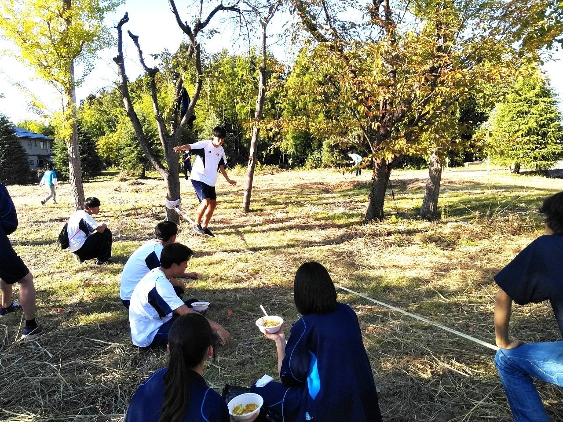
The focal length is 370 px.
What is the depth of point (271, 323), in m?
2.98
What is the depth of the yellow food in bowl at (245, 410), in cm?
211.7
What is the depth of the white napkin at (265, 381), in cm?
238.7
